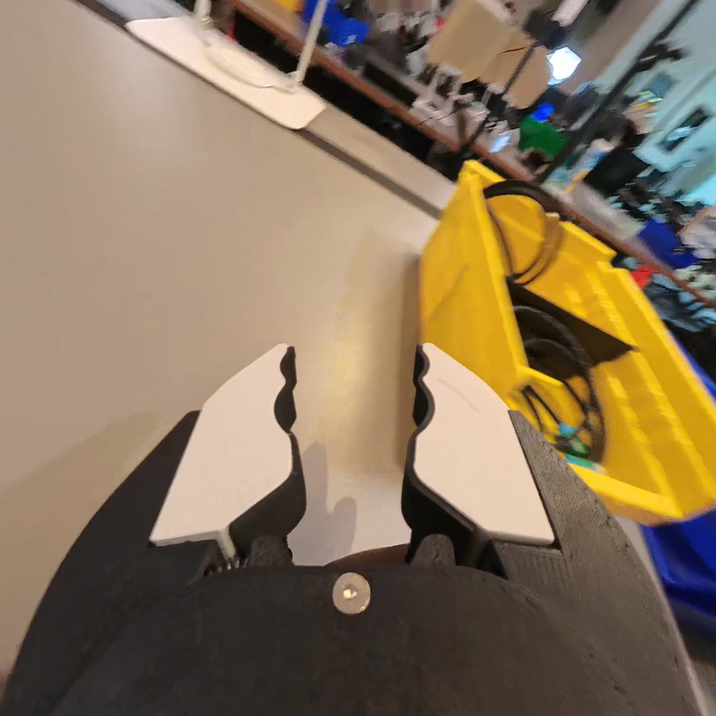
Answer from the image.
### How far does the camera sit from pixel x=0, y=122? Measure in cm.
24.2 centimeters

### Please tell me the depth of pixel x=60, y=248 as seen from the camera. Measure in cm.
20.6 centimeters

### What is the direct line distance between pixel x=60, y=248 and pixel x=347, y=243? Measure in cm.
23.4 centimeters

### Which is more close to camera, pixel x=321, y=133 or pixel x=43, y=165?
pixel x=43, y=165

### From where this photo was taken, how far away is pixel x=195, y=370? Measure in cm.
19.8 centimeters

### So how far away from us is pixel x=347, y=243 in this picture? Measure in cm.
35.2 centimeters

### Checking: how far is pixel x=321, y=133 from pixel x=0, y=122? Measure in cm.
35.4 centimeters

